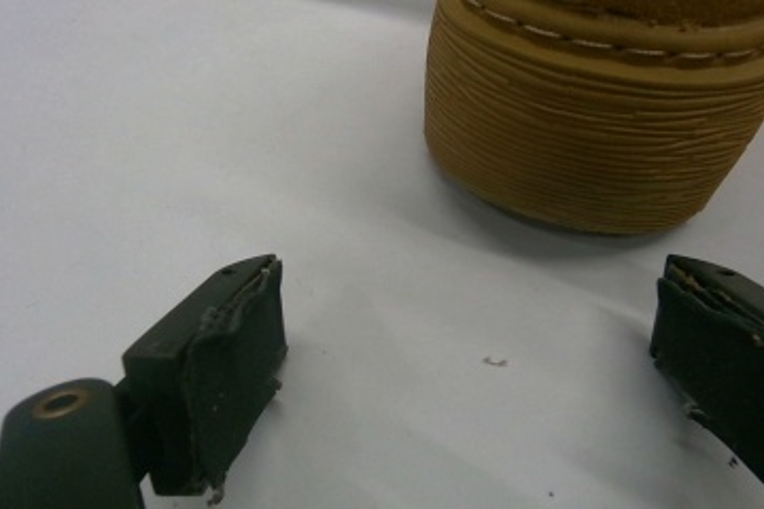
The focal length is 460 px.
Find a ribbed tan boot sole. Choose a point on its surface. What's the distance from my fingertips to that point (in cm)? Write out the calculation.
Where the fingertips would meet: at (464, 280), depth ≈ 11.2 cm
Ribbed tan boot sole: at (595, 111), depth ≈ 8.9 cm
Ahead = object depth − fingertip depth = 8.9 − 11.2 = -2.3 cm
Right of the fingertips ≈ 2.4 cm
Down from the fingertips ≈ -3.4 cm
Total distance = √(ahead² + right² + down²) = √((-2.3)² + 2.4² + (-3.4)²) = 4.8 cm
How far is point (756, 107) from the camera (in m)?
0.093
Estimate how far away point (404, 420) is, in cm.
9.3
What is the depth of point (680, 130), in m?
0.091
